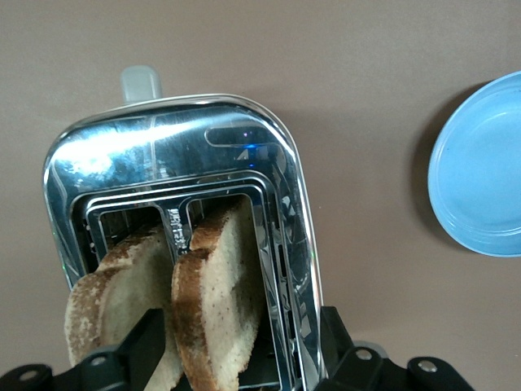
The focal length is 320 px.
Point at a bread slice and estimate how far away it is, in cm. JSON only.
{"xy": [217, 288], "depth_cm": 17.1}
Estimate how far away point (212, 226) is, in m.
0.184
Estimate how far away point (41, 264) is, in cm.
38.3
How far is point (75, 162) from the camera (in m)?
0.171
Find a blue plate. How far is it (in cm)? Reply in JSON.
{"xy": [475, 167], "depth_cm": 34.1}
